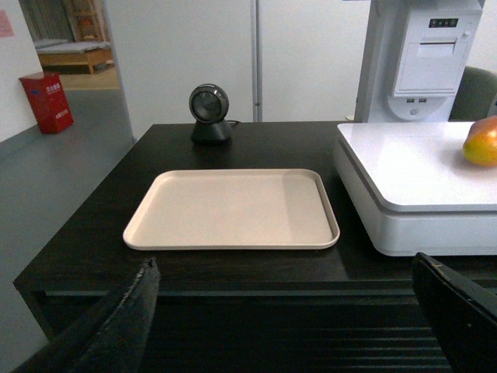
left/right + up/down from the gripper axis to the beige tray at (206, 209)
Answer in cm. 8.9cm to the left, 21.1cm down
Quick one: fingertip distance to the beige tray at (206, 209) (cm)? About 41.8cm
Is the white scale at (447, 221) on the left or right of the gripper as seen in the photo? Right
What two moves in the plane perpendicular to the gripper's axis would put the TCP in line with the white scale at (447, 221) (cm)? 21.1cm to the right, 14.0cm down
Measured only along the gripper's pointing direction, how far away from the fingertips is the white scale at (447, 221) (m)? About 0.214m
